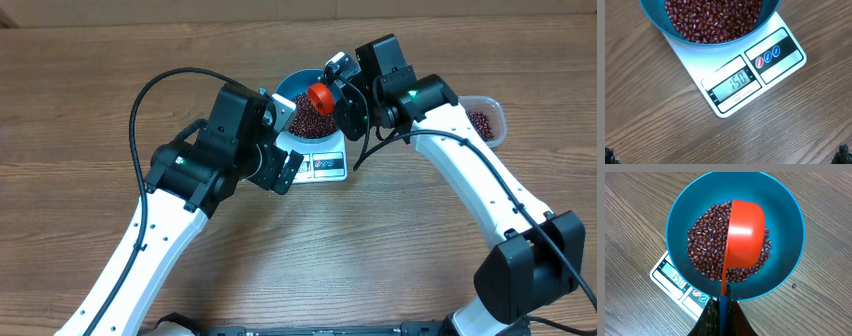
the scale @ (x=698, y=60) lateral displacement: 3.9 cm left
